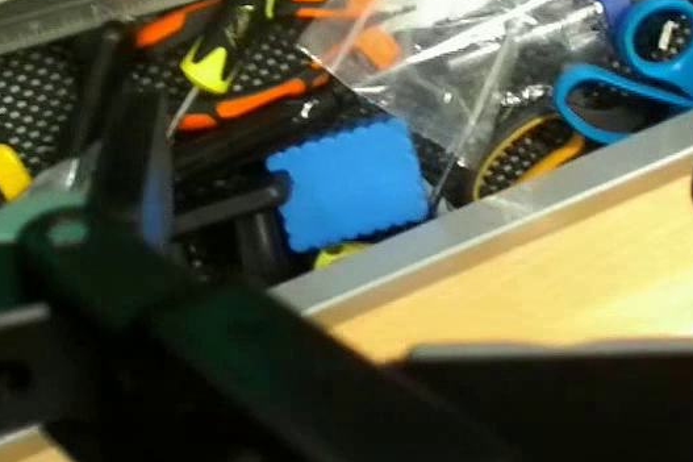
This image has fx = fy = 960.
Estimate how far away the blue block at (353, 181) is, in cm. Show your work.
True size ≈ 6.8 cm
Endpoints: (282, 202), (419, 163)
Size in the image = √((419 - 282)² + (202 - 163)²) = 142 px
Depth = focal length × true size / size in the image = 960 × 6.8 / 142 = 46.0 cm
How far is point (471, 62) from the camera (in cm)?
47.7
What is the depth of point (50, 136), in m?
0.458
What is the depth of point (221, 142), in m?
0.454
